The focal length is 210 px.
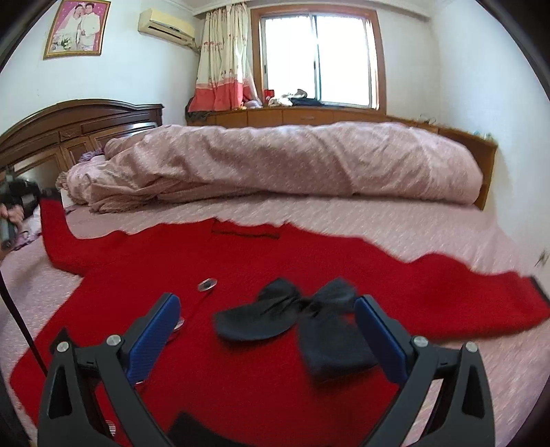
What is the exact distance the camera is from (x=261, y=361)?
0.521 ft

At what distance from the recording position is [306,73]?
2.029 meters

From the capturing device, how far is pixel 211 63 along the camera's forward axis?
189.8 cm

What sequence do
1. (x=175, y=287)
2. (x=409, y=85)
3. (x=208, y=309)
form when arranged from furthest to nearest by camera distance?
(x=409, y=85), (x=175, y=287), (x=208, y=309)

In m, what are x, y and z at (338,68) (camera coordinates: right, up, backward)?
(0.907, 2.063, -1.876)

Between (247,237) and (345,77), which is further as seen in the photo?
(345,77)

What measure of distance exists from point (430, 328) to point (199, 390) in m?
0.228

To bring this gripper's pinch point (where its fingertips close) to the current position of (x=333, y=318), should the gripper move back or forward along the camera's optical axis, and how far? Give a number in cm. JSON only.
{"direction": "forward", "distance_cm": 5.7}

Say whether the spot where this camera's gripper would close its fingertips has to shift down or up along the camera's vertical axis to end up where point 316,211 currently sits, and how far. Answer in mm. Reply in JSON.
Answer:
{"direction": "up", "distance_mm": 84}

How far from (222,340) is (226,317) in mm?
28

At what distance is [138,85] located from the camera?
1332mm

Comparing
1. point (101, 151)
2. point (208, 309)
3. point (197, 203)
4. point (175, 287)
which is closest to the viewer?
point (208, 309)

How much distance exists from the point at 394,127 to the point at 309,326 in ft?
2.196

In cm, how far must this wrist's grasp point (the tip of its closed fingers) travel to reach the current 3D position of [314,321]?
8.9

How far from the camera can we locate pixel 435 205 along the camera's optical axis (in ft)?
1.391

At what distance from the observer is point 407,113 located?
177.3 cm

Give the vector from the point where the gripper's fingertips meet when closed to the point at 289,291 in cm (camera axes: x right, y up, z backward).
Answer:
(2.6, -2.7, -10.4)

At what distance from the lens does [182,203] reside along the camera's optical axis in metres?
0.533

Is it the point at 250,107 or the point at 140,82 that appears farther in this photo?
the point at 250,107

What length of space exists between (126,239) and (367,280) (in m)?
0.430

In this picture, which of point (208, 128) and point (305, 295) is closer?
point (305, 295)

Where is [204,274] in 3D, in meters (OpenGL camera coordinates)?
(-0.082, -0.054, -0.273)

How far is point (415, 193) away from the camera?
17.42 inches

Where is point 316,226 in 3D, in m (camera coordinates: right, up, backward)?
(0.093, 0.016, -0.376)

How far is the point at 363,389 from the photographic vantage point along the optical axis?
4.71 inches

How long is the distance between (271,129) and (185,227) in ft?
1.032

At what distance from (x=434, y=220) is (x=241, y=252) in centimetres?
42.5
